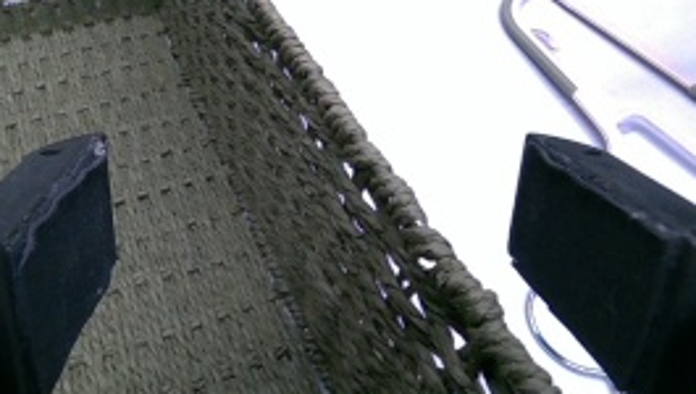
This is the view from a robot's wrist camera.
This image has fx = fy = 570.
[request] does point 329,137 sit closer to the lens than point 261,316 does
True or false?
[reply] True
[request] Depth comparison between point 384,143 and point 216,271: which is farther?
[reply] Point 384,143
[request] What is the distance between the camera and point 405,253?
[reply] 13.9 cm
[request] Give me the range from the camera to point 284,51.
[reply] 17.2 cm
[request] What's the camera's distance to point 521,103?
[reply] 35.6 cm
